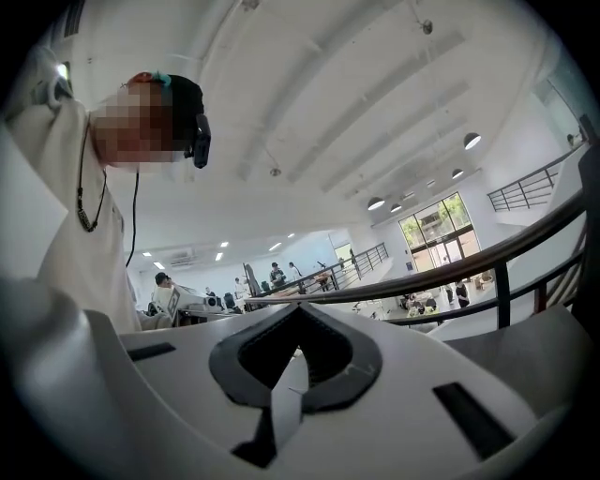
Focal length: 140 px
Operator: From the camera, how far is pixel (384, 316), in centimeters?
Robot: Around 495.4 centimeters.
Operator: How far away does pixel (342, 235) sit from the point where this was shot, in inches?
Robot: 222.9 inches, roughly.
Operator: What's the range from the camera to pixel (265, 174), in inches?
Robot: Close to 131.1 inches.
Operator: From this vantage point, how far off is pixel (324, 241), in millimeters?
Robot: It's about 5810 millimeters away.
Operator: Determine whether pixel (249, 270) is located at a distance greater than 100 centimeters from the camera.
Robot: yes
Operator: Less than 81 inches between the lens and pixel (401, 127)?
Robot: no
